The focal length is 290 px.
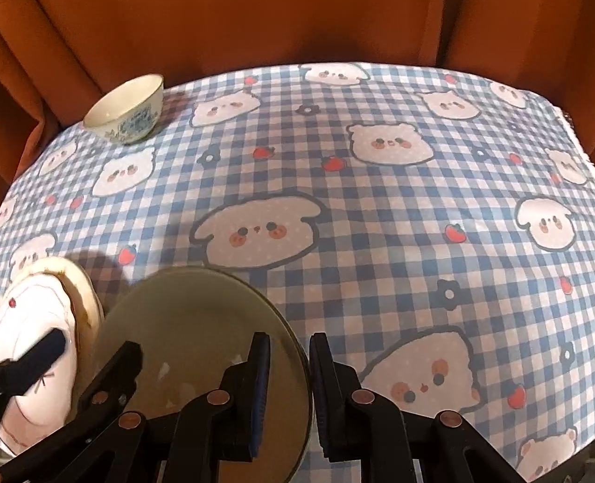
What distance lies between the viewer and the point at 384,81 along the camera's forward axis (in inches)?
15.30

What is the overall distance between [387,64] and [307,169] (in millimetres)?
296

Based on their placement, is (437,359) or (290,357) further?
(437,359)

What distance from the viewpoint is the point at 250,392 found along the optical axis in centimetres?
7.6

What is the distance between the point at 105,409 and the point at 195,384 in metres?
0.058

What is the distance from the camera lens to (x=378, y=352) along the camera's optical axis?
0.194 metres

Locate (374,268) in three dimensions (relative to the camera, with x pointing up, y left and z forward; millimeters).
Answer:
(-22, -62, 228)

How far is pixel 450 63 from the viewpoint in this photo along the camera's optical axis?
0.391 metres

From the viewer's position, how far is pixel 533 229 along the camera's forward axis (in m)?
0.241

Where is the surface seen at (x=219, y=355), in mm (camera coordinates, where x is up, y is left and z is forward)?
(-55, 38, 128)

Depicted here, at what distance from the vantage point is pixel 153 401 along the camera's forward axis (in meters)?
0.123

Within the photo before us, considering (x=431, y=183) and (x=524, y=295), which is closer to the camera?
(x=524, y=295)

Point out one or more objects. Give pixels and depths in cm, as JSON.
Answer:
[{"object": "checked tablecloth", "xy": [382, 192], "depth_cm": 27.0}]

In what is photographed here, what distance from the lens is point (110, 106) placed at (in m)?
0.325

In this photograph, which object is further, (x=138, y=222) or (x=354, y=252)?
(x=138, y=222)

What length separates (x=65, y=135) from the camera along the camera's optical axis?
40.7 cm

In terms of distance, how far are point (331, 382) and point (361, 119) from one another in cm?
32.9

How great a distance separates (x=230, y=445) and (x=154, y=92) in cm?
36.8
